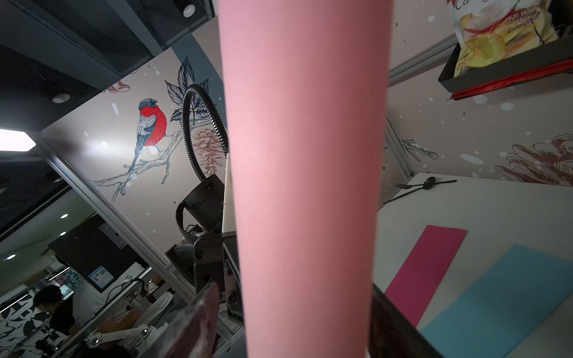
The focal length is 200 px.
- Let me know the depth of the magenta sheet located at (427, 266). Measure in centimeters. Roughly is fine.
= 54
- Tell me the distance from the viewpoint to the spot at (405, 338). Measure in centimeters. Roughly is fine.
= 7
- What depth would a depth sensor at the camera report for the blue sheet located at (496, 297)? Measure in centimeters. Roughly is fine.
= 40
